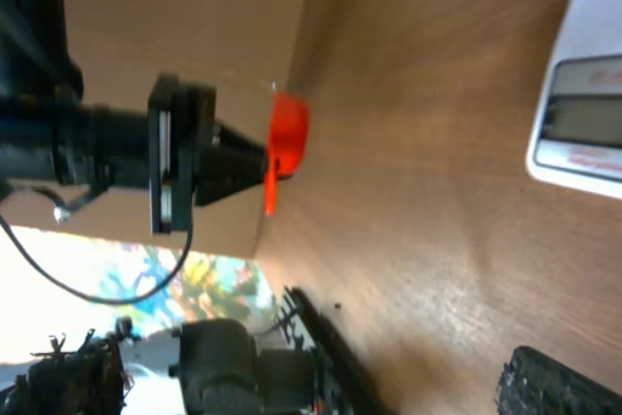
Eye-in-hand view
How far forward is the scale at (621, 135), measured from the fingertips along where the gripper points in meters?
0.107 m.
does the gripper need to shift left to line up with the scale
No.
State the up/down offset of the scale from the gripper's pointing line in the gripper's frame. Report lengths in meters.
0.031 m up.
